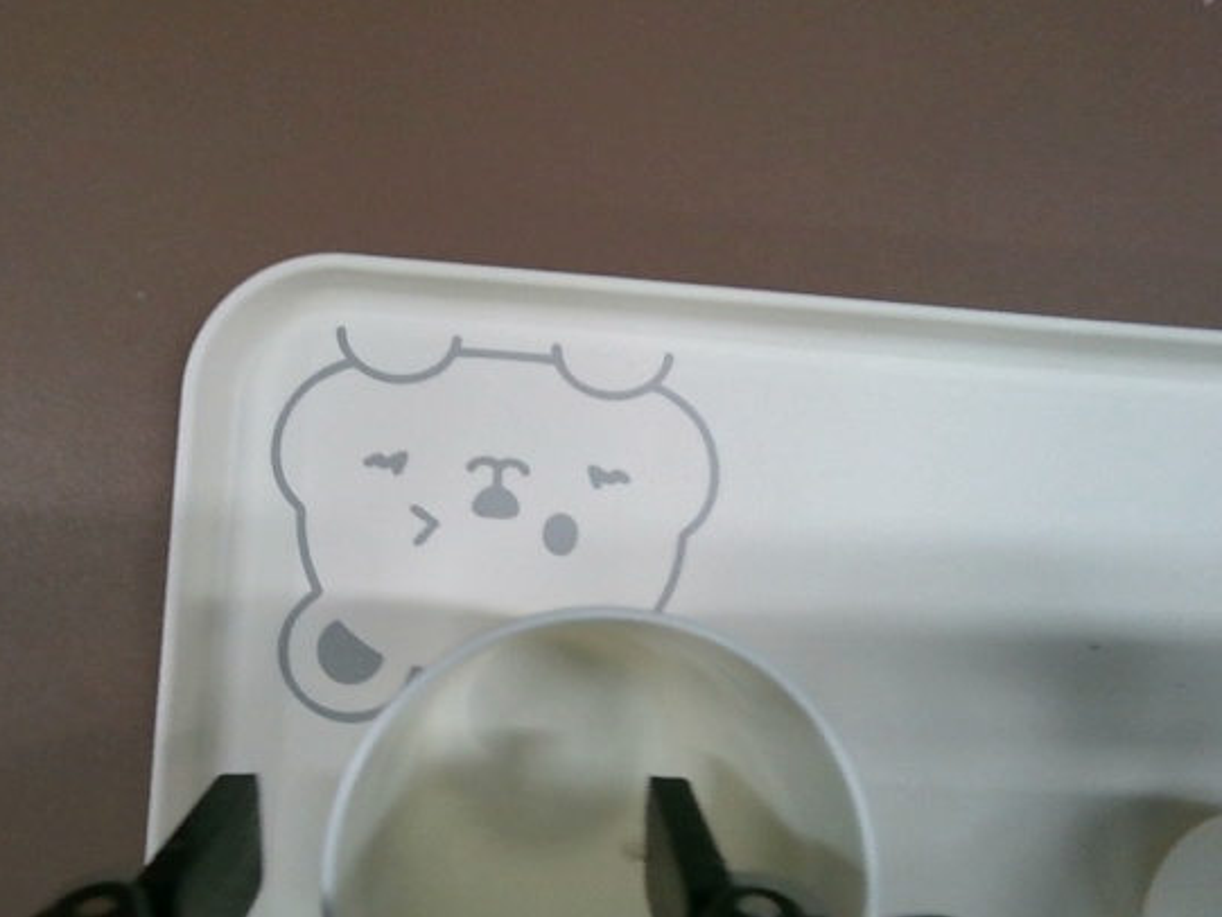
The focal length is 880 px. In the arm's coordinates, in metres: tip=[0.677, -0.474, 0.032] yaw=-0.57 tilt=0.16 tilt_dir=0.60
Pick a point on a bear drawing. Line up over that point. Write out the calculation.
Bear drawing: at (489, 504)
Spot straight below the gripper: (451, 811)
Error right in the image: about 0.009 m
Error up in the image: about 0.065 m
Image right, in the arm's axes = (cos(yaw), sin(yaw)) = (cos(-0.57), sin(-0.57)) = (0.842, -0.540)
Image up, in the arm's axes = (-sin(yaw), cos(yaw)) = (0.540, 0.842)
Move = error right * image right + error up * image up = 0.009 * (0.842, -0.540) + 0.065 * (0.540, 0.842) = (0.043, 0.050) m
Goal = tip + move = (0.677, -0.474) + (0.043, 0.050) = (0.720, -0.424) m
Length of the move = sqrt(0.043^2 + 0.050^2) = 0.066 m
Lined up before moving (within 0.02 m)? 0.066 >= 0.02, so no
